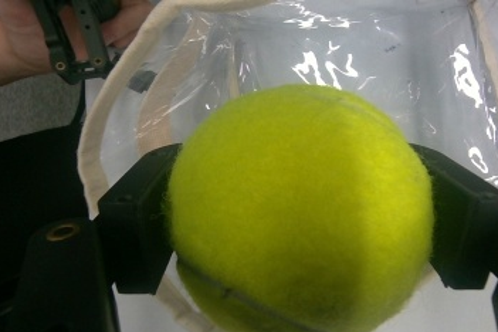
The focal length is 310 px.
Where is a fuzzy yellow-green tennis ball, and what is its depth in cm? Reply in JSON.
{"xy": [300, 187], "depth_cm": 6.7}
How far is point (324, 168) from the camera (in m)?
0.068
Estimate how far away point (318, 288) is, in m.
0.064
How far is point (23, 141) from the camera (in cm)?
44.8
